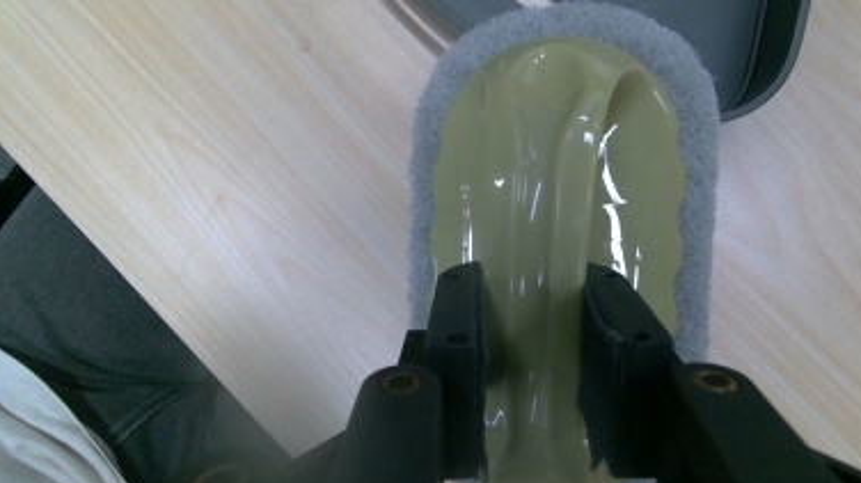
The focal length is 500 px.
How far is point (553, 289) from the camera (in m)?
0.096
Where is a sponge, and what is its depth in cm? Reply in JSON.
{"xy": [566, 138], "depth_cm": 9.6}
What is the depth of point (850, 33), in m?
0.190
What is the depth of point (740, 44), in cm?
19.4
